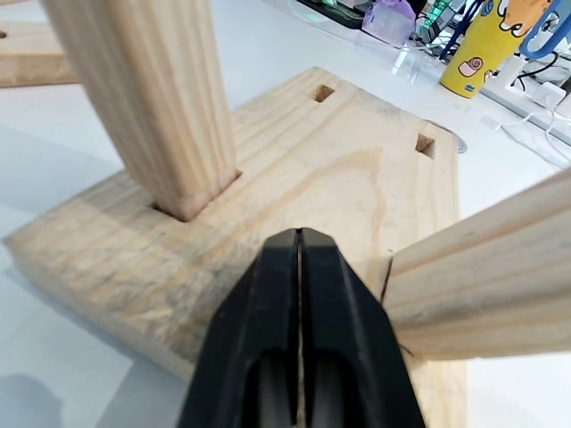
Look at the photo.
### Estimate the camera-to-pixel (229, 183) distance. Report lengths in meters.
0.119

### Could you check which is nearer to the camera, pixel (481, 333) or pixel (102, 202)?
pixel (481, 333)

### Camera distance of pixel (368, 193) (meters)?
0.145

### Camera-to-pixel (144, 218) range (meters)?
0.098

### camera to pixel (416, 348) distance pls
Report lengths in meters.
0.091

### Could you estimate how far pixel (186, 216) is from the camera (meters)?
0.100

